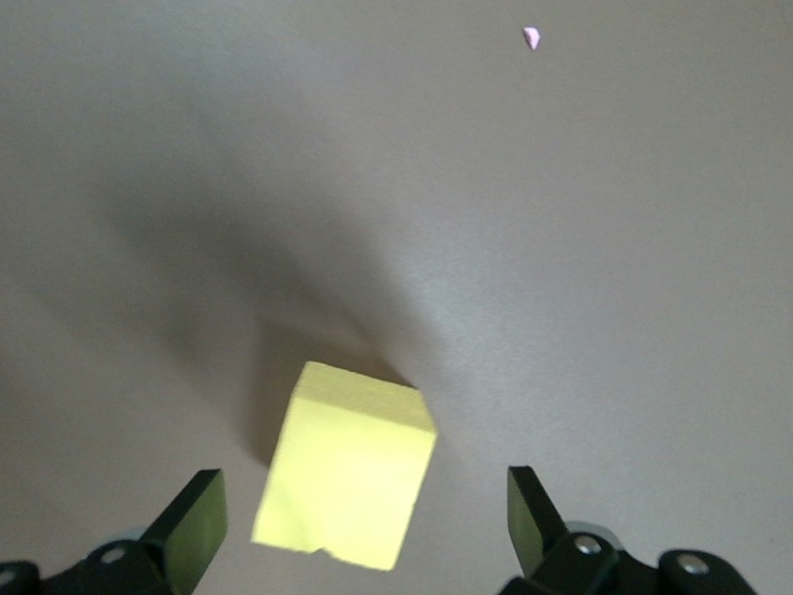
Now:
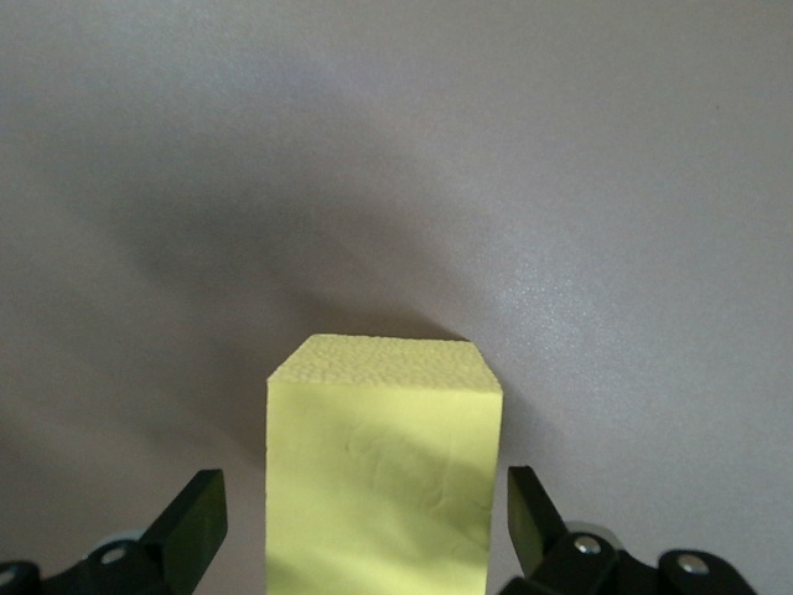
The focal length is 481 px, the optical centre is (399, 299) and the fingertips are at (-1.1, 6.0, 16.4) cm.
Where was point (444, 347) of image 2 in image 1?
[400, 391]
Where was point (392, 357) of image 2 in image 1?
[367, 393]
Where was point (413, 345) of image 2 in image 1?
[379, 384]
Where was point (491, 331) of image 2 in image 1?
[432, 382]
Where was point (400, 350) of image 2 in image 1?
[372, 387]
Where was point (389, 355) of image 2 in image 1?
[365, 390]
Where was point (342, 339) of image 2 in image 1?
[331, 369]
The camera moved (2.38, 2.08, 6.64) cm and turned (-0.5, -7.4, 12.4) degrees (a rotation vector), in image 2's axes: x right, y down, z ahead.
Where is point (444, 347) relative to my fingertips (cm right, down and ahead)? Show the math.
Same point in image 1: (400, 391)
Lens distortion: small
With the camera's turn undone = (400, 391) rotated by (0.5, 7.4, -12.4) degrees = (482, 379)
Shift in x = 482 - 444 = 38 px
Pixels from centre = 482 - 399 = 83 px
Depth = (focal length * move right - pixels from centre * move ahead) / shift = (481 * 2.38 - 83 * 6.64) / 38 = (1144.78 - 551.12) / 38 = 593.66 / 38 = 15.6 cm
Right of the camera = (x - centre x) * depth / focal length = (444 - 399) * 15.6 / 481 = 1.5 cm
Down from the camera = (y - centre y) * depth / focal length = (347 - 299) * 15.6 / 481 = 1.6 cm
From the fingertips = (right, down, depth) - fingertips = (1.5, 1.6, 15.6) - (-1.1, 6.0, 16.4) = (2.6, -4.4, -0.8) cm
If I closed now, would that point be between the fingertips? no
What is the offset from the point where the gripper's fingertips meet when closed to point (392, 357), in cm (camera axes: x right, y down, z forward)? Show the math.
Same point in image 1: (367, 393)
Lens distortion: small
With the camera's turn undone = (367, 393) rotated by (0.5, 7.4, -12.4) degrees = (449, 387)
Shift in x = 449 - 392 = 57 px
Pixels from centre = 449 - 399 = 50 px
Depth = (focal length * move right - pixels from centre * move ahead) / shift = (481 * 2.38 - 50 * 6.64) / 57 = (1144.78 - 332) / 57 = 812.78 / 57 = 14.3 cm
Right of the camera = (x - centre x) * depth / focal length = (392 - 399) * 14.3 / 481 = -0.2 cm
Down from the camera = (y - centre y) * depth / focal length = (357 - 299) * 14.3 / 481 = 1.7 cm
From the fingertips = (right, down, depth) - fingertips = (-0.2, 1.7, 14.3) - (-1.1, 6.0, 16.4) = (0.9, -4.3, -2.1) cm
If I closed now, would that point be between the fingertips? no
